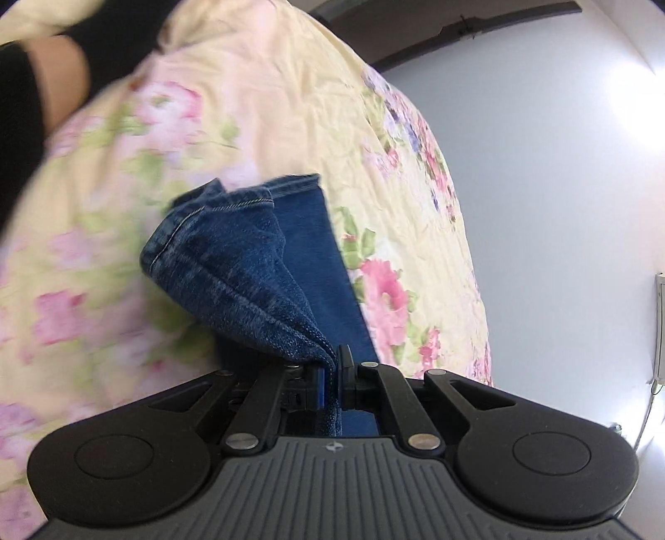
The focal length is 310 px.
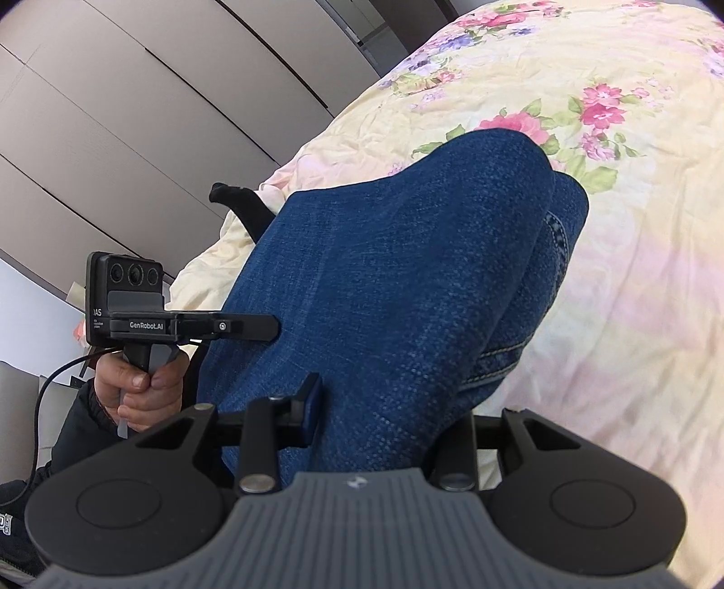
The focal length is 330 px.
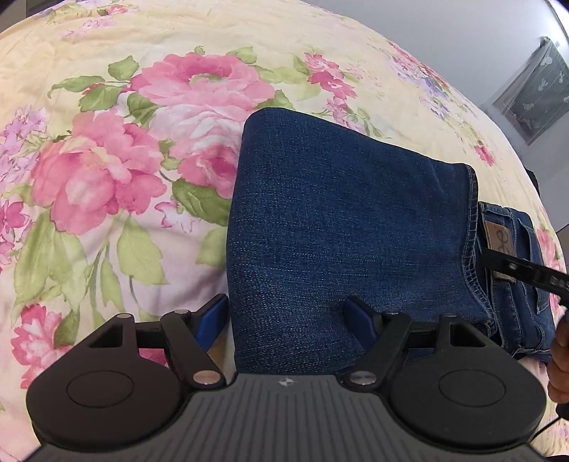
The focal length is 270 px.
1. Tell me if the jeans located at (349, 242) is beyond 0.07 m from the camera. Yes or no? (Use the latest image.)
yes
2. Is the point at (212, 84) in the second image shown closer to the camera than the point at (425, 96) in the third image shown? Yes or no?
no
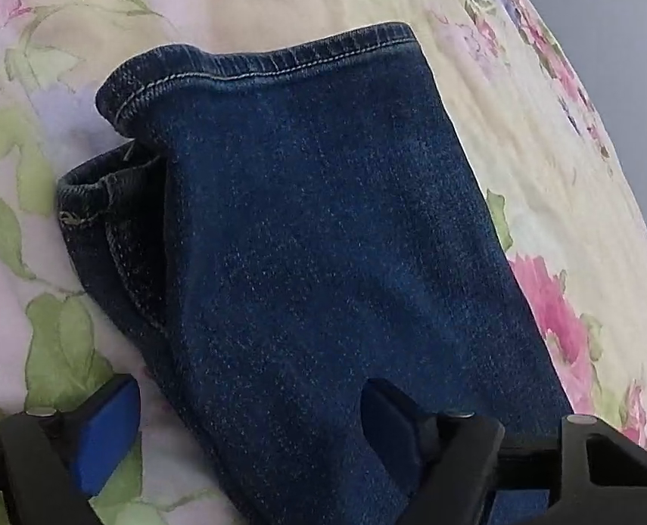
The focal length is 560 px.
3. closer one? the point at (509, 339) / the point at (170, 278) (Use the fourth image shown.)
the point at (170, 278)
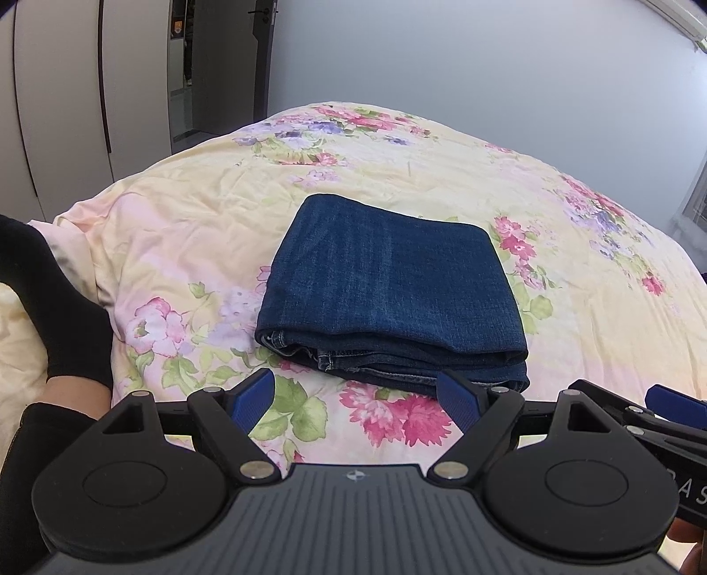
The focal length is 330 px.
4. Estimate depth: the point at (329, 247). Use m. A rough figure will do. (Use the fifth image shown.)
about 0.34 m
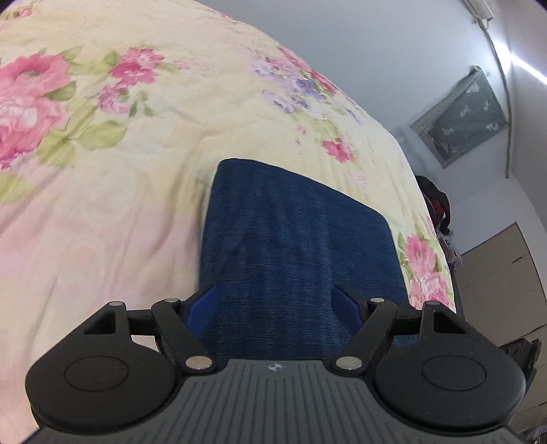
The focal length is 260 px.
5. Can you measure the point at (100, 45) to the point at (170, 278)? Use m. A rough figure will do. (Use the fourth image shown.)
about 0.08 m
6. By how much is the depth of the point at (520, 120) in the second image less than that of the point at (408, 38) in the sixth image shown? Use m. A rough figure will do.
0.99 m
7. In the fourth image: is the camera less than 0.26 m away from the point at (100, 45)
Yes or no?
yes
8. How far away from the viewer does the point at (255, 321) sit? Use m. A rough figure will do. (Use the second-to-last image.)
about 0.31 m
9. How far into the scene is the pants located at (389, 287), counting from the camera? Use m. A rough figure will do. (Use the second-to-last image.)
about 0.32 m
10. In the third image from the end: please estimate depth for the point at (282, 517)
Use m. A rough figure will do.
about 0.15 m
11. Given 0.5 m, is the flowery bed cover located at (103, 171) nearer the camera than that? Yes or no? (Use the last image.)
yes
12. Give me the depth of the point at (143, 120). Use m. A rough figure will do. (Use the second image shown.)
about 1.20 m
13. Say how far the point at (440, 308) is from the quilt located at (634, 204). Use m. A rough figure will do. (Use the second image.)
about 0.36 m
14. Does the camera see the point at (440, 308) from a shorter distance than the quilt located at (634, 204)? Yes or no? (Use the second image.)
yes
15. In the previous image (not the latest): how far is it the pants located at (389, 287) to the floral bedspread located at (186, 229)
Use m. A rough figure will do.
about 0.26 m
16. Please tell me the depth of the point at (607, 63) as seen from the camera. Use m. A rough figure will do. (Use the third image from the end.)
about 1.83 m
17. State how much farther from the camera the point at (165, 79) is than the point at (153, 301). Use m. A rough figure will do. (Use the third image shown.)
about 0.08 m
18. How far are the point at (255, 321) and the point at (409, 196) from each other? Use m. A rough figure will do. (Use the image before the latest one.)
about 0.33 m
